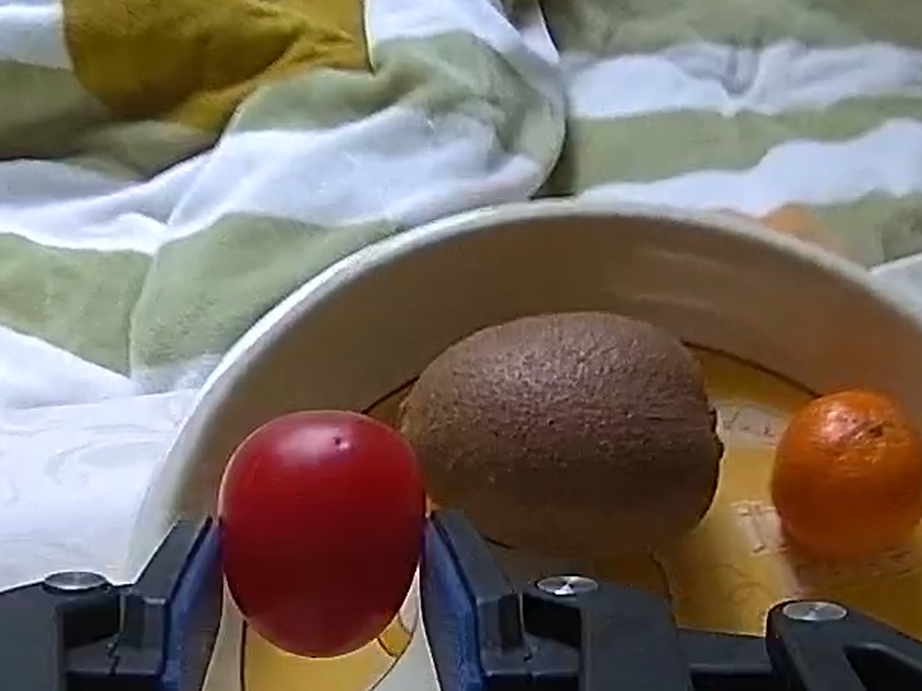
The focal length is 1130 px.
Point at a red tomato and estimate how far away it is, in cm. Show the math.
Location: (319, 501)
Edge pixels: (321, 411), (321, 655)
Apparent size = 655 - 411 = 244 px
True size ~ 3.2 cm
Depth = focal length * true size / apparent size = 1130 * 3.2 / 244 = 14.8 cm
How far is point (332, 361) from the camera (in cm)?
22.7
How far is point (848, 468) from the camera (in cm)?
20.4
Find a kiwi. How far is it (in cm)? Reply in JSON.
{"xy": [569, 433], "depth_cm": 19.7}
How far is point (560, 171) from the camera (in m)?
0.58
